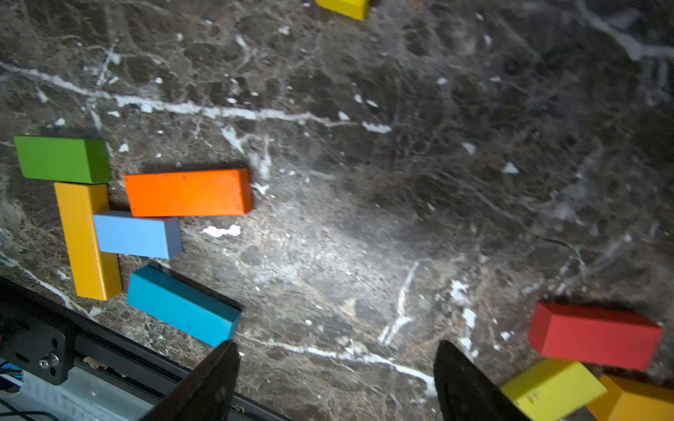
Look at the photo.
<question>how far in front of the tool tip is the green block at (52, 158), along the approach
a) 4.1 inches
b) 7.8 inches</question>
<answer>a</answer>
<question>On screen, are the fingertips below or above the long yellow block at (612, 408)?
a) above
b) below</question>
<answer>a</answer>
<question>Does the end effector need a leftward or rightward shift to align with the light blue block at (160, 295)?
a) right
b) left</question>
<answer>b</answer>
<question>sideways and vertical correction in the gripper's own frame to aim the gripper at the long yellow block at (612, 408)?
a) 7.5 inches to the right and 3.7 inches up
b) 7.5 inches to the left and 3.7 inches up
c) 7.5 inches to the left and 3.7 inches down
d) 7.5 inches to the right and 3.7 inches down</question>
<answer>d</answer>
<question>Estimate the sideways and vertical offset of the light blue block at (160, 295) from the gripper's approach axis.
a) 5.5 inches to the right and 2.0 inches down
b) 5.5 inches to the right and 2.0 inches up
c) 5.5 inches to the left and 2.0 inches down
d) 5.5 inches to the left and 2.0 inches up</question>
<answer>c</answer>
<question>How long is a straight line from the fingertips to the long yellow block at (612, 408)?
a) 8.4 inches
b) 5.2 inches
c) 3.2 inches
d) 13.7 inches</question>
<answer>a</answer>
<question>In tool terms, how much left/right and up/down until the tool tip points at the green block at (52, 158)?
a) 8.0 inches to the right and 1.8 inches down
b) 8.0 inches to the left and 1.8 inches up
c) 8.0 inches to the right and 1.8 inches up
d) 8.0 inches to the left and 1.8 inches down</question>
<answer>b</answer>
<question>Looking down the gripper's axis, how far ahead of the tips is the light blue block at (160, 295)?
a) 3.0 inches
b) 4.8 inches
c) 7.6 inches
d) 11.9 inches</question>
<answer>a</answer>
